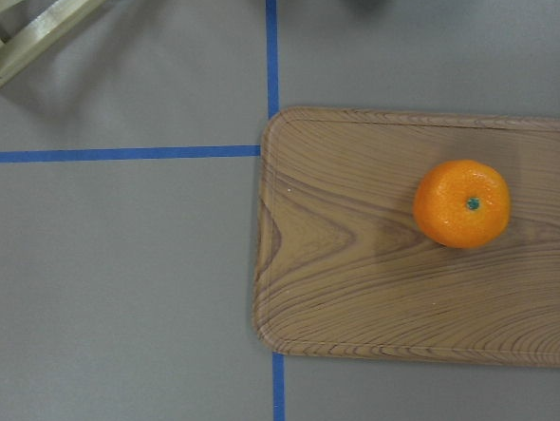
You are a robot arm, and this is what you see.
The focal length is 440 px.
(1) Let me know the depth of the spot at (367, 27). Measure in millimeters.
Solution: Around 406mm.
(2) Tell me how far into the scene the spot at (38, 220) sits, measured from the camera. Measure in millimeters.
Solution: The depth is 401mm.
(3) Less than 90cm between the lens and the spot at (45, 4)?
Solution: Yes.
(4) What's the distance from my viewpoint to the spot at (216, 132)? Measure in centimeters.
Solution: That's 40.2cm.
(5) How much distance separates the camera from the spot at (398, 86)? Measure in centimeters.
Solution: 40.1cm.
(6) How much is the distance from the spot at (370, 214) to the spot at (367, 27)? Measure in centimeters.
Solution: Estimated: 17.4cm.
